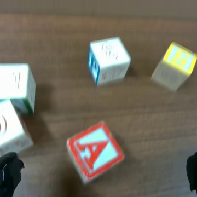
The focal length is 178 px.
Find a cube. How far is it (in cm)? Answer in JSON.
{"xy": [94, 150], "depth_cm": 12.7}
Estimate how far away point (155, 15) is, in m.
0.24
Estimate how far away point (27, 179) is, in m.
0.13
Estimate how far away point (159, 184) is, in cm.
14.3
